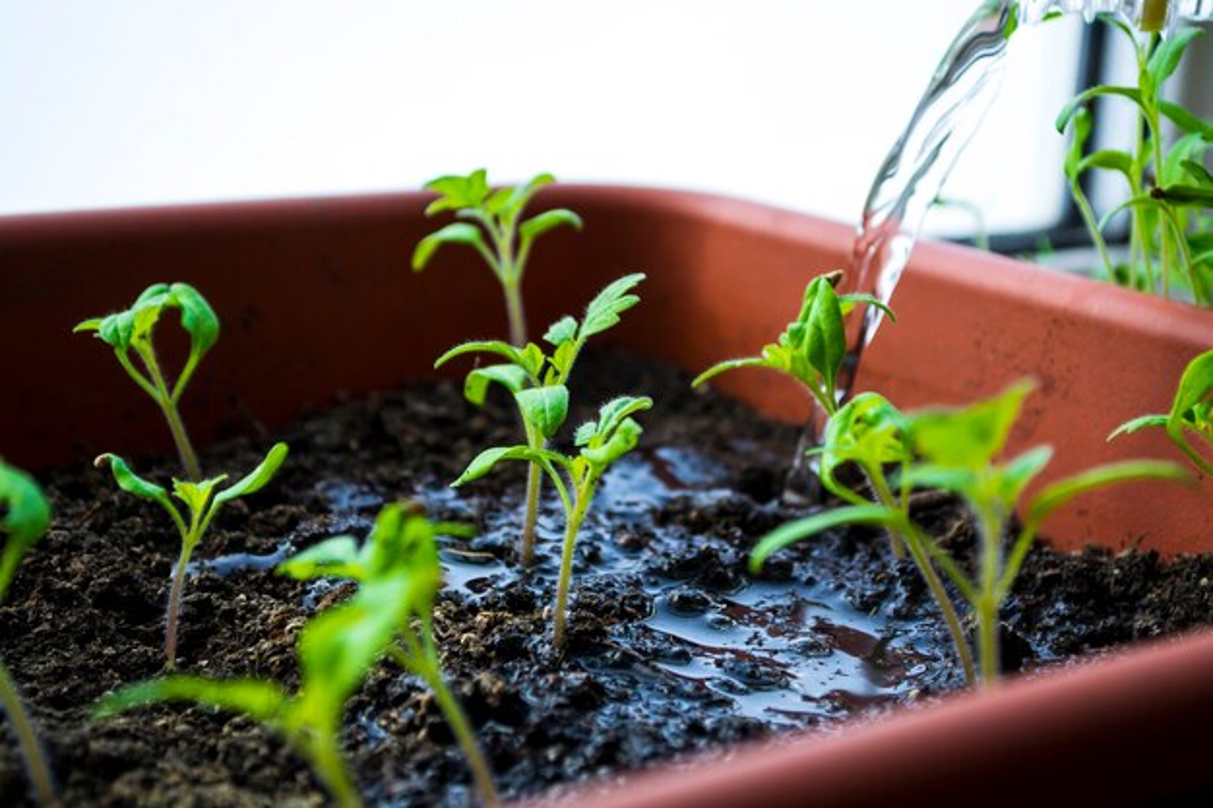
The longest side of the small sprout at pixel (983, 491) is approximately 6 cm.
